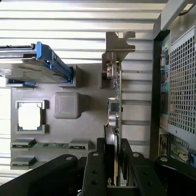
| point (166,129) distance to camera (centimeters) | 25.7 |
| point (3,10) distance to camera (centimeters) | 33.4 |
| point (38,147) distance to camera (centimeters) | 29.3 |
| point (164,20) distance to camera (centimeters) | 24.0 |
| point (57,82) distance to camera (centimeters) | 30.4 |
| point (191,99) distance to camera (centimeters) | 18.2 |
